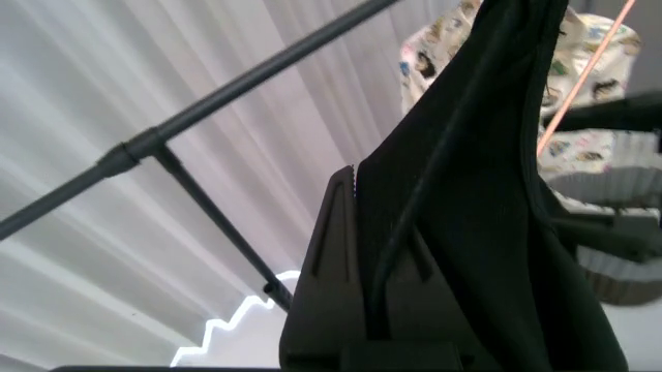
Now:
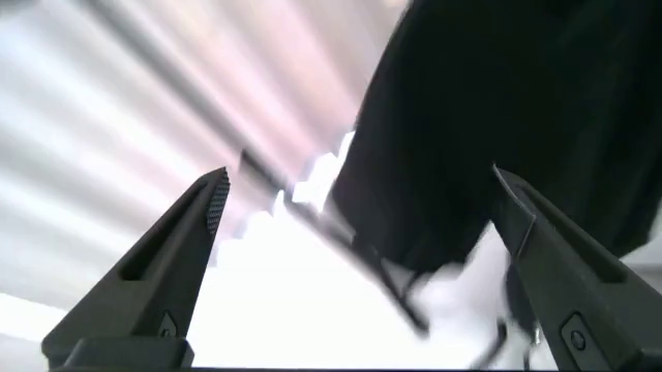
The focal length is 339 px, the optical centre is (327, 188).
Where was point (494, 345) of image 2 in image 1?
out of view
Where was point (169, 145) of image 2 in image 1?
[181, 239]
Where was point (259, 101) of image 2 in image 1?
[271, 205]
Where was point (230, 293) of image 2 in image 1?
out of view
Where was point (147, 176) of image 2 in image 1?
[154, 266]
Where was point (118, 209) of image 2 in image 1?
[119, 296]
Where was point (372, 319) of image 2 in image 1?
out of view
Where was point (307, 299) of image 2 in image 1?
out of view
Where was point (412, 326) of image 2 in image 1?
out of view
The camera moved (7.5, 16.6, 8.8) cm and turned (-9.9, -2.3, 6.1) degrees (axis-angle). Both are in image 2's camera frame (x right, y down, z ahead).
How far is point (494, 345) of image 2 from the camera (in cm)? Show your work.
In image 1: out of view, so can't triangulate
Depth by eye ≈ 92.3 cm
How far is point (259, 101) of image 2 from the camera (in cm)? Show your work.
In image 1: (271, 205)
Lens distortion: small
Without the rotation = (271, 205) rotated by (9.9, 2.3, -6.1) degrees = (284, 152)
Shift in y = 152 − 101 = 51 px
Pixels from centre = 152 − 188 = -36 px
Depth = (focal length × move down − pixels from centre × move ahead) ÷ shift = (339 × 16.6 − (-36) × 8.8) ÷ 51 = (5627.4 − (-316.8)) ÷ 51 = 5944.2 ÷ 51 = 116.6 cm
